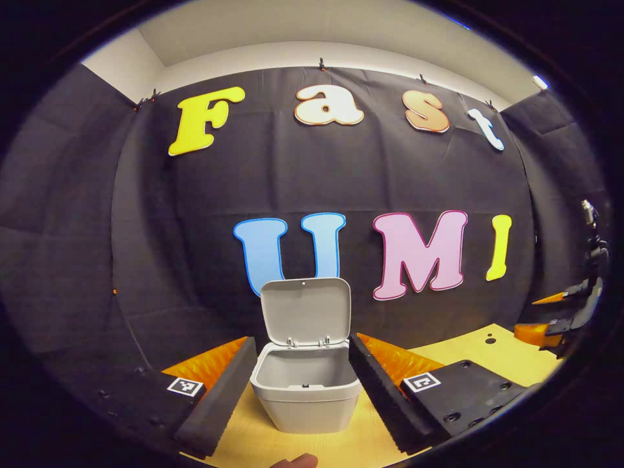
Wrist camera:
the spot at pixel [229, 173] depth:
60.9 cm
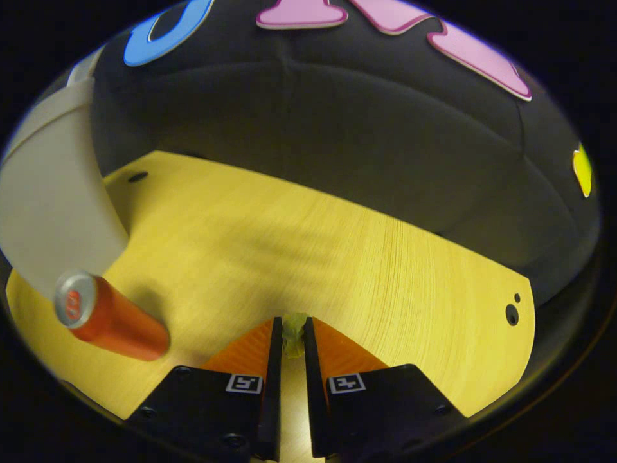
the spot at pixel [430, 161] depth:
23.1 cm
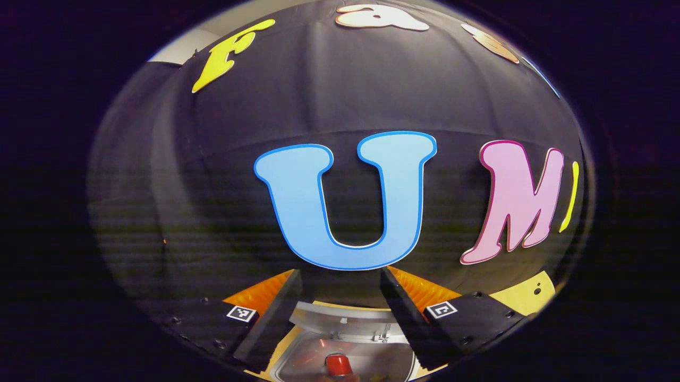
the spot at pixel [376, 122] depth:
25.3 cm
